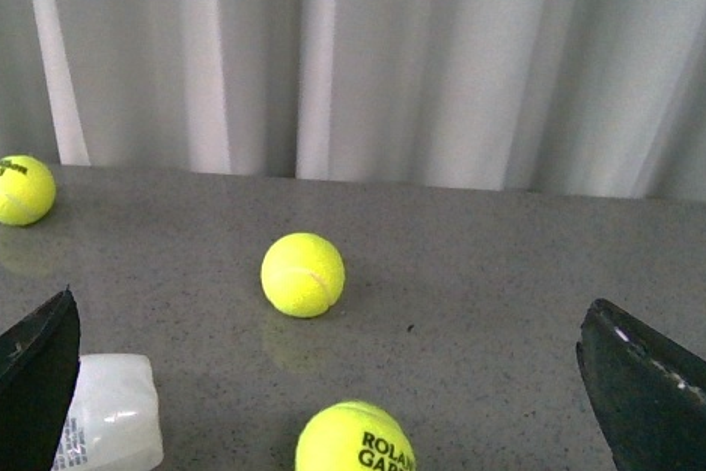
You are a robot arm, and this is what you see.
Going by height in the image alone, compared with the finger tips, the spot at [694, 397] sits lower.
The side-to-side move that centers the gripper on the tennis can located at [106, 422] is 0.101m to the left.
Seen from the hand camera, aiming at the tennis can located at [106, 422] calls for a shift down.
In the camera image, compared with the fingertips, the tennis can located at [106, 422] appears lower.
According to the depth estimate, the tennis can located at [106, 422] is 0.337m from the camera.
